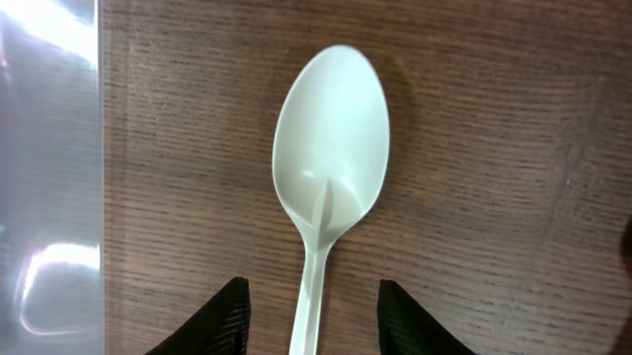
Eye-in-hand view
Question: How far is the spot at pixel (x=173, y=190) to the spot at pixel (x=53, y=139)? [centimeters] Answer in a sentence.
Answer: The spot at pixel (x=53, y=139) lies at a distance from the spot at pixel (x=173, y=190) of about 5.1 cm.

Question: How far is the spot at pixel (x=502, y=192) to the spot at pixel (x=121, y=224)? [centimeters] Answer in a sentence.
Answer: The spot at pixel (x=121, y=224) lies at a distance from the spot at pixel (x=502, y=192) of about 14.6 cm.

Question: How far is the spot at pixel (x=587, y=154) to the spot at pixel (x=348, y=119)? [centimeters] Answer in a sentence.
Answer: The spot at pixel (x=348, y=119) lies at a distance from the spot at pixel (x=587, y=154) of about 8.1 cm.

